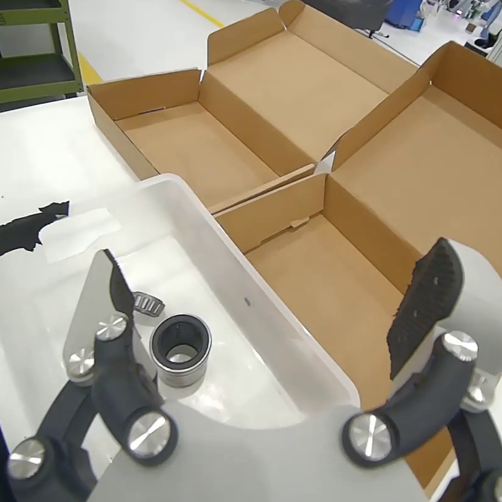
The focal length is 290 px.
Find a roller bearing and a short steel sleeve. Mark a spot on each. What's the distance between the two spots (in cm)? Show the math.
Roller bearing: at (147, 303), depth ≈ 29.5 cm
Short steel sleeve: at (181, 350), depth ≈ 28.9 cm
Difference in the image plane ≈ 5.8 cm
Depth difference = 29.5 − 28.9 = 0.6 cm
Total distance = √(difference in the image plane² + depth difference²) = √(5.8² + 0.6²) = 5.8 cm
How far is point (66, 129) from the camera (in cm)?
46.9
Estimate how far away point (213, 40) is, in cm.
52.6
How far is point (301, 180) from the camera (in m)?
0.404
